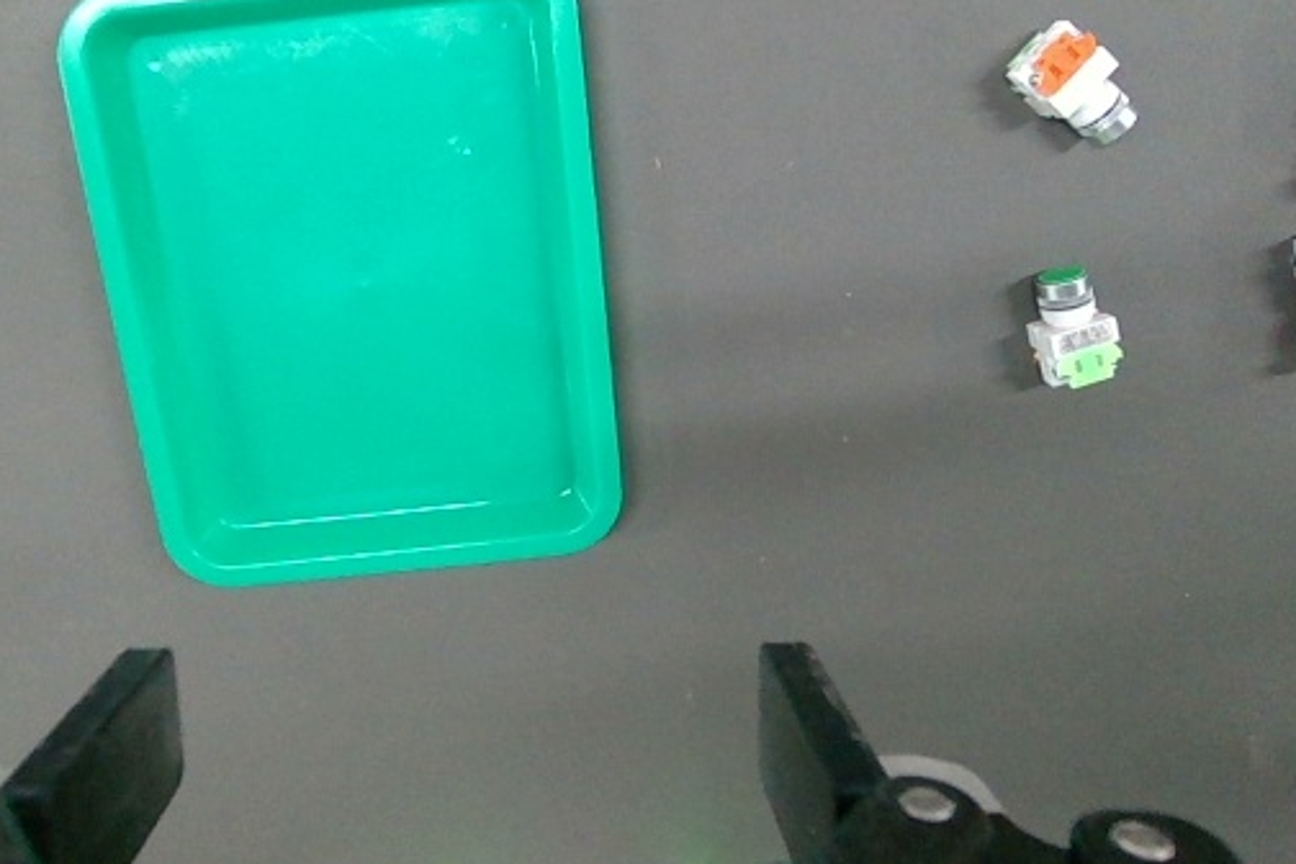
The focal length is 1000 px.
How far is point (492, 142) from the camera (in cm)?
53.8
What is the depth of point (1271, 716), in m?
0.633
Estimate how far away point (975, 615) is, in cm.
61.4
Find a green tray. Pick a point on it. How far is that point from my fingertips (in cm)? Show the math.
Where the fingertips would meet: at (472, 711), depth ≈ 16.4 cm
Green tray: at (335, 155), depth ≈ 53.9 cm
Forward = object depth - fingertip depth = 53.9 - 16.4 = 37.5 cm
Right of the fingertips ≈ -9.7 cm
Down from the fingertips ≈ -15.9 cm
Distance = sqrt(forward^2 + right^2 + down^2) = sqrt(37.5^2 + (-9.7)^2 + (-15.9)^2) = 41.9 cm
